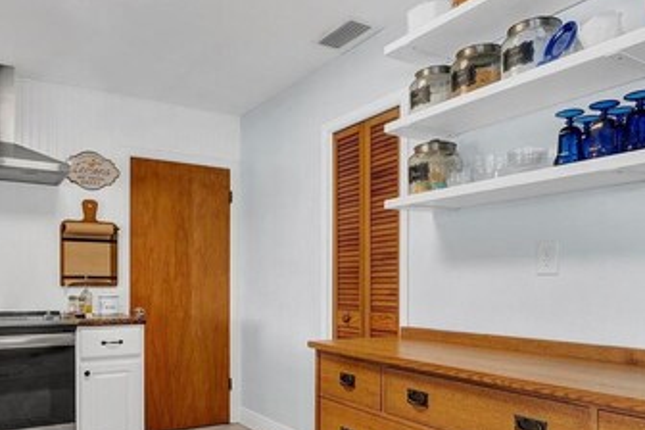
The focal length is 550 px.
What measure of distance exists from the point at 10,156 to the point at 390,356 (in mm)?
2615

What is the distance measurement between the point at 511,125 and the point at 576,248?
592 mm

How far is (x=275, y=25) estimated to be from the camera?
3.11 m

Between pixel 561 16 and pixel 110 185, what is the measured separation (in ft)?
10.0

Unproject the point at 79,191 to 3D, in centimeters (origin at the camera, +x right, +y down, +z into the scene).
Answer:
(-174, -16, 387)

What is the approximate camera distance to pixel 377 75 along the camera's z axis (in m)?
3.21

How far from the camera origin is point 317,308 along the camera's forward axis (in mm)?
3489

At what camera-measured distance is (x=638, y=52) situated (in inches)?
67.8

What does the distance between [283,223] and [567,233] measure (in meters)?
2.18

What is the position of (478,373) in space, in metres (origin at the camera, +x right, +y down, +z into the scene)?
(0.47, 0.48, 1.65)

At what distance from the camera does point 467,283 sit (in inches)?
97.9

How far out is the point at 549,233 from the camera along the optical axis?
2.18 metres

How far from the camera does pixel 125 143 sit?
162 inches

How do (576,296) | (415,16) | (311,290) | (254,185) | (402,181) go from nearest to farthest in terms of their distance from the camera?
(576,296)
(415,16)
(402,181)
(311,290)
(254,185)

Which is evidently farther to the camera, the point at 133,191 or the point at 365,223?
the point at 133,191

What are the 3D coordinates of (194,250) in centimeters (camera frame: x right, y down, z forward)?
(-101, 29, 428)

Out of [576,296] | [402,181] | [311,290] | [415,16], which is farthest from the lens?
[311,290]

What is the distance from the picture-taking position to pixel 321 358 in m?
2.43

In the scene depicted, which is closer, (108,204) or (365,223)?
(365,223)

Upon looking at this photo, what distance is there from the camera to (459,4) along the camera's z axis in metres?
2.27

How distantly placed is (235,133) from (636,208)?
3.30 m

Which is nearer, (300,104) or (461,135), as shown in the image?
(461,135)

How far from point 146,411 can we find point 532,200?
3116 mm
